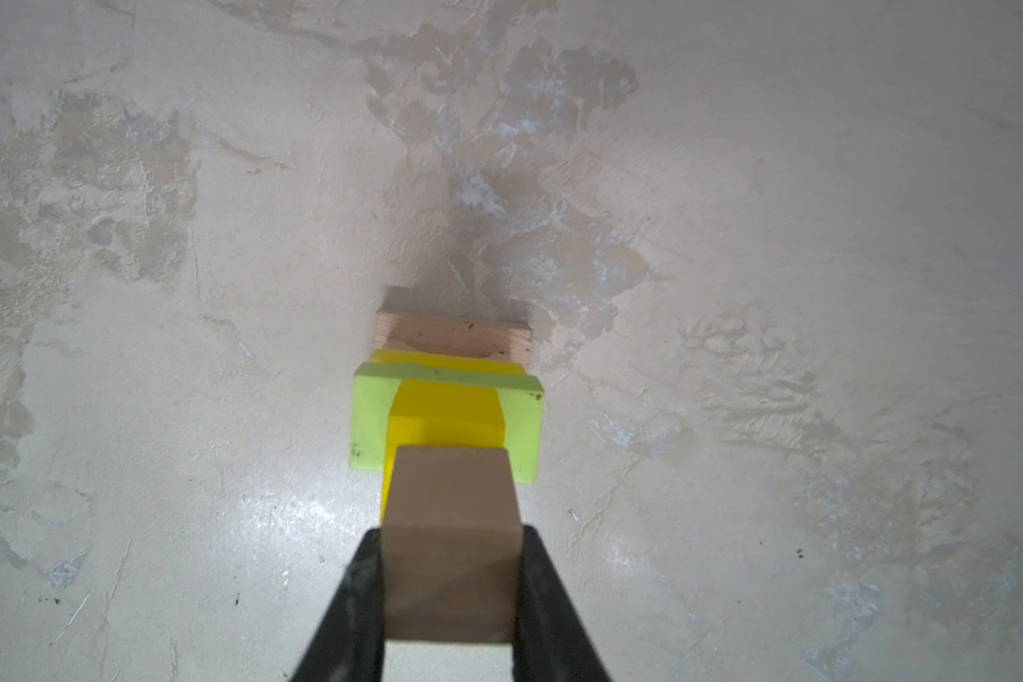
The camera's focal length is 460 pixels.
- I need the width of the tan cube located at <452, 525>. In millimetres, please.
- The span of the tan cube located at <452, 525> from edge to edge is 25 millimetres.
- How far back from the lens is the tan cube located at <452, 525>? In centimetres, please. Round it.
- Seen from the camera, the tan cube located at <452, 525> lies at a depth of 8 centimetres.
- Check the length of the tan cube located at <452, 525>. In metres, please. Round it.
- Along its longest axis, the tan cube located at <452, 525> measures 0.04 metres.
